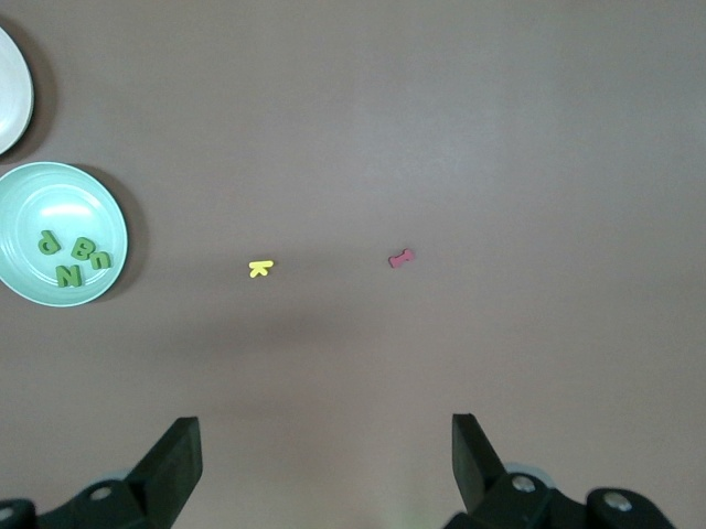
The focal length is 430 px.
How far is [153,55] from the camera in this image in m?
0.565

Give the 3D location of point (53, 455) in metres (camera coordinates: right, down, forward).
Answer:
(-0.469, 0.295, 0.657)

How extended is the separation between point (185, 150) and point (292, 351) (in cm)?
32.1

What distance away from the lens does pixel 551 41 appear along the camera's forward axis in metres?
0.563

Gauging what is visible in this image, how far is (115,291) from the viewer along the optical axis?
61.6cm

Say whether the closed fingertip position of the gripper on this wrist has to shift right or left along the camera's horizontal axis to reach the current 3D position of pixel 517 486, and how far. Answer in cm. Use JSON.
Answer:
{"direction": "right", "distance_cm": 5.0}

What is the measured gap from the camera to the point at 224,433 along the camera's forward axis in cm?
65.3

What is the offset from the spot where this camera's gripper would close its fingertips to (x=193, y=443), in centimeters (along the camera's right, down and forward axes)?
(-4.4, 0.0, -2.0)

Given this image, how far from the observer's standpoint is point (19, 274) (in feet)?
1.952

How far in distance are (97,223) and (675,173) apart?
0.813 m

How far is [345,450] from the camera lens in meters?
0.658

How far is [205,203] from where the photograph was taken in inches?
23.46

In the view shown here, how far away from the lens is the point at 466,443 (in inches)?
5.04

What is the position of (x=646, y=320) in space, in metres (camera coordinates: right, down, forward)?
(0.431, 0.080, 0.626)

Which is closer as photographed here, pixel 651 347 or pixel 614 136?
pixel 614 136

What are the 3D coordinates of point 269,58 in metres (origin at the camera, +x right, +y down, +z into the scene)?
(-0.114, -0.277, 0.566)

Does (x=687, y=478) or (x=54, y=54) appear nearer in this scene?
(x=54, y=54)

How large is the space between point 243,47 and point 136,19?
144 mm

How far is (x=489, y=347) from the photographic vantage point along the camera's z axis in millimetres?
632

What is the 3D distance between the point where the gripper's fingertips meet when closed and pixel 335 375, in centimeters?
48.6

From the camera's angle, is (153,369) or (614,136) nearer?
(614,136)

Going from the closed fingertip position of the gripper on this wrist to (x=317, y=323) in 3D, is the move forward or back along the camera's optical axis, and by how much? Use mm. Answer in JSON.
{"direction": "forward", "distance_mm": 461}

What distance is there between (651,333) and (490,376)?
0.247m

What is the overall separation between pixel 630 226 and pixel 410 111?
353 mm

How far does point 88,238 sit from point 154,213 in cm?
10.1
